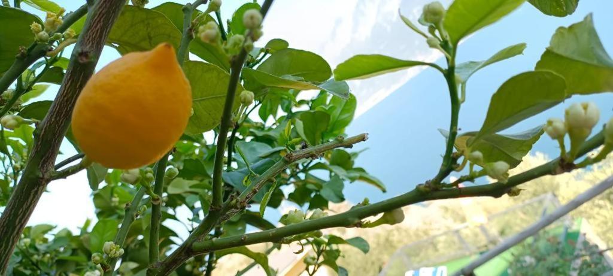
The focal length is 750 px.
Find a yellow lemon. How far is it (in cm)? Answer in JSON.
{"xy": [133, 109], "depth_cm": 40.1}
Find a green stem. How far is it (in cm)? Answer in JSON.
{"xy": [394, 202], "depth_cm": 44.0}
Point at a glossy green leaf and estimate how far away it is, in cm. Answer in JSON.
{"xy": [285, 82], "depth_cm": 56.8}
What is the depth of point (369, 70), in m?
0.500
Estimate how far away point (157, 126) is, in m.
0.404
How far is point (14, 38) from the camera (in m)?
0.633
